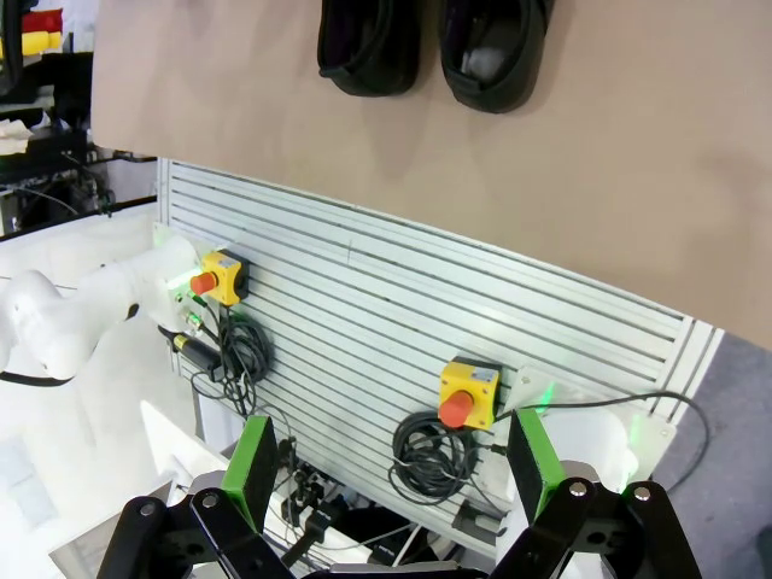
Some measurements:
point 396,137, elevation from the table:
0 centimetres
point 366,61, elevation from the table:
9 centimetres
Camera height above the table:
39 centimetres
